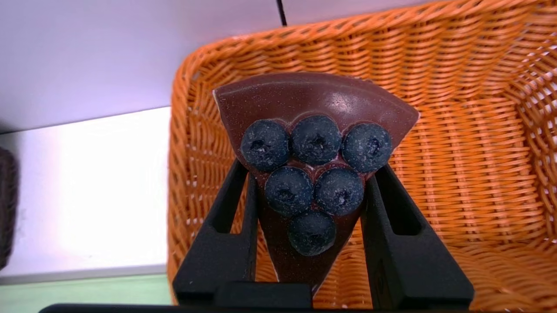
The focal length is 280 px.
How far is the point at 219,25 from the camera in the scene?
0.195 meters

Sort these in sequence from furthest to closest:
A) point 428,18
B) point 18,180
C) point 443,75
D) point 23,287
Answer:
point 18,180 → point 23,287 → point 443,75 → point 428,18

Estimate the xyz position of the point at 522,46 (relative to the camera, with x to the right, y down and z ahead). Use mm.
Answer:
(176, -82, 204)

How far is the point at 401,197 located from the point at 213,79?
175mm

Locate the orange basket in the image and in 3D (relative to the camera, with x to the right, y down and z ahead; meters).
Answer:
(469,173), at (0.157, 0.013, 0.233)

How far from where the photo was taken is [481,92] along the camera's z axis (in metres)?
0.243

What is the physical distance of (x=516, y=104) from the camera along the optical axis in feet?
0.780

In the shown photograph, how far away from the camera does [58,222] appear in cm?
29.6

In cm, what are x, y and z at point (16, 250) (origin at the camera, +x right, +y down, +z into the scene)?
(-27.9, 9.7, 29.6)

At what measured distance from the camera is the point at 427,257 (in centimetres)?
7.0

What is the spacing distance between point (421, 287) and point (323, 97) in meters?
0.055

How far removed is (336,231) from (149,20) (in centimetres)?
18.1

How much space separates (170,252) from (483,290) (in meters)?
0.189

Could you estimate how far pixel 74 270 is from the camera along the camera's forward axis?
0.903 feet

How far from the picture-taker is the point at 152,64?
0.228 metres

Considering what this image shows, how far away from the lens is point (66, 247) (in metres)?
0.287

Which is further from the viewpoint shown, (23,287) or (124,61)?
(23,287)

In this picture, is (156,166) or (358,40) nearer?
(358,40)
